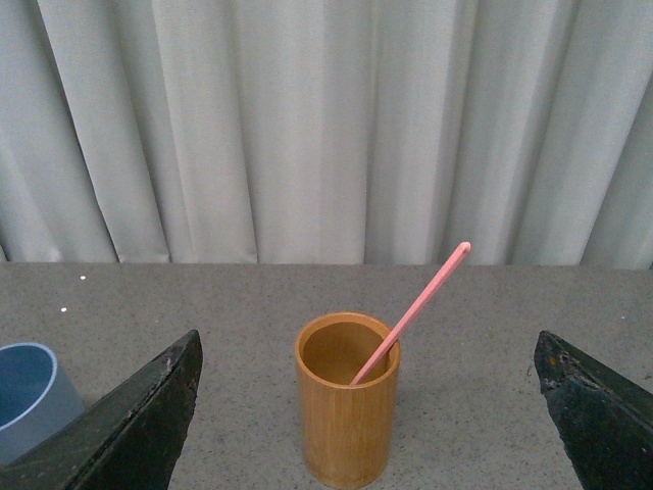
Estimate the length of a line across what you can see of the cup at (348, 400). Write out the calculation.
Actual size ≈ 7.0 cm
Edge pixels: (300, 400), (394, 400)
Size in pixels = 394 − 300 = 94 px
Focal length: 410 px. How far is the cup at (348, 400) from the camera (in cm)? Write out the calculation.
Depth = focal length × actual size / size in pixels = 410 × 7.0 / 94 = 30.5 cm
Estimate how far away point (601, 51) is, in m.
0.521
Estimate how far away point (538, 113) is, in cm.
54.6
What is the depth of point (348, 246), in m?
0.636
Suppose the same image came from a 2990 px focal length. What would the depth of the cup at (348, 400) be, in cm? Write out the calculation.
Depth = focal length × actual size / size in pixels = 2990 × 7.0 / 94 = 222.7 cm
